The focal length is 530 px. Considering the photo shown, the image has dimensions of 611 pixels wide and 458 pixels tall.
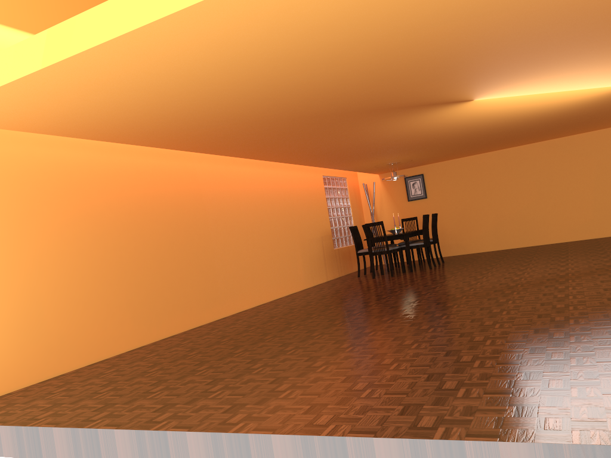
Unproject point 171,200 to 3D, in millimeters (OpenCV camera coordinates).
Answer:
(-1355, -293, 5354)

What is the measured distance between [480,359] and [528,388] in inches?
20.2

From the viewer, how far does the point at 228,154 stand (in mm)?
5490

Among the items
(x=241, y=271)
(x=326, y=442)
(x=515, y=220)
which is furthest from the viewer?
(x=515, y=220)

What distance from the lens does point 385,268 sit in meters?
9.22

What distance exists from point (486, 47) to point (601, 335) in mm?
1790

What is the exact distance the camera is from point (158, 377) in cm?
335

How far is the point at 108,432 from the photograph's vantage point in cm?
244

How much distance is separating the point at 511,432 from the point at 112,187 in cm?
393

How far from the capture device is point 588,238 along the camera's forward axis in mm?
8600

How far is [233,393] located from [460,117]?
12.9 ft

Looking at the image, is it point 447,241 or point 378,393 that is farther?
point 447,241

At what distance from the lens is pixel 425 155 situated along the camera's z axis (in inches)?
327

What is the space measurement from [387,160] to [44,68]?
20.1 feet

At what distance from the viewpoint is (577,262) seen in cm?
588

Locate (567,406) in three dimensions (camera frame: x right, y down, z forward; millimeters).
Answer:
(925, 626, 1867)

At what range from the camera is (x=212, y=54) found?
2.66 metres

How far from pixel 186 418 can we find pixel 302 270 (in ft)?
17.3

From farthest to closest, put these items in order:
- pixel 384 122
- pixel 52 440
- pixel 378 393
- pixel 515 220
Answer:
1. pixel 515 220
2. pixel 384 122
3. pixel 52 440
4. pixel 378 393

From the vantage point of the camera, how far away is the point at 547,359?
246 cm

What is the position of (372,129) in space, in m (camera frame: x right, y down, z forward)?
(0.68, -1.01, 5.38)

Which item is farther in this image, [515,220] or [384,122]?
[515,220]

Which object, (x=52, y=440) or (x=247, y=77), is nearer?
(x=52, y=440)
